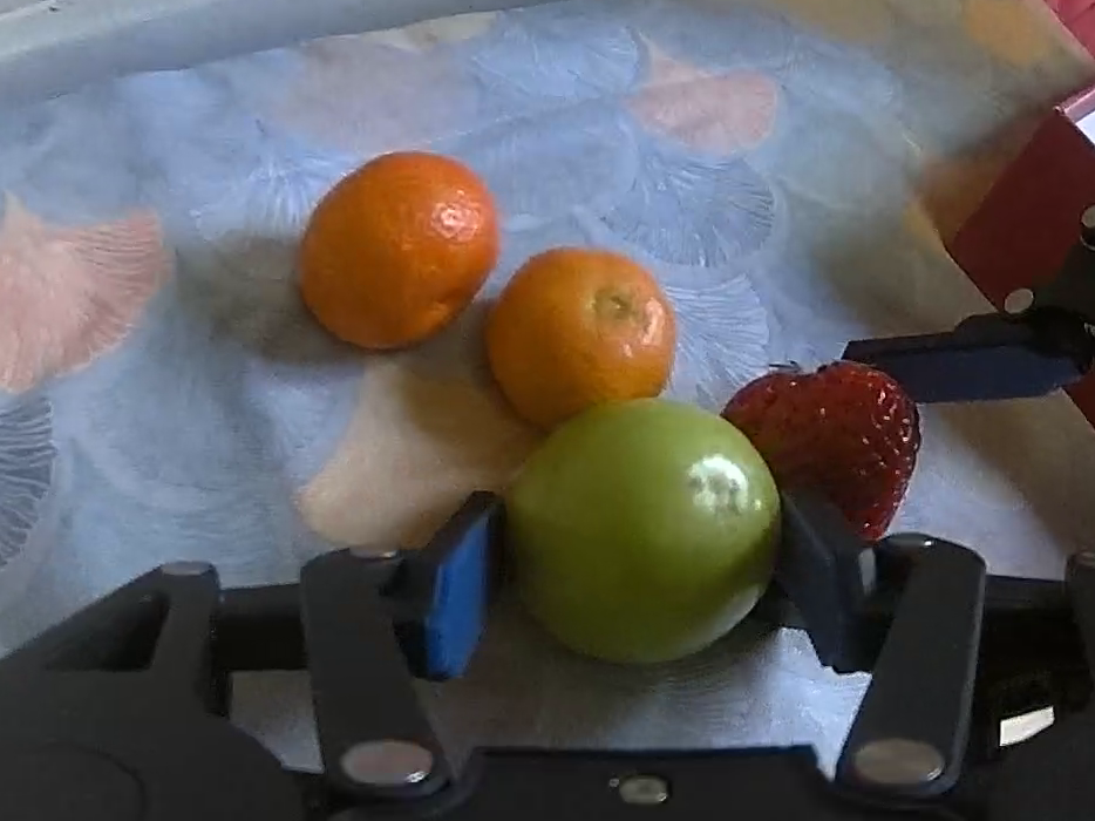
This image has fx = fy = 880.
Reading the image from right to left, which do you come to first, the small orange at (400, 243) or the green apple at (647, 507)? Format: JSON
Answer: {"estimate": "the green apple"}
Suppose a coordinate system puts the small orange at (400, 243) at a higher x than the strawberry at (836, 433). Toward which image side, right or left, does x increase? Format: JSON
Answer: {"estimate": "left"}
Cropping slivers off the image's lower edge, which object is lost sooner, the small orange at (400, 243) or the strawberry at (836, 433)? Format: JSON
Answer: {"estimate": "the strawberry"}
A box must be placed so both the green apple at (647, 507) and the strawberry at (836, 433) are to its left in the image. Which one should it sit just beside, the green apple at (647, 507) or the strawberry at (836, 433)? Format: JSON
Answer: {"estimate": "the strawberry"}
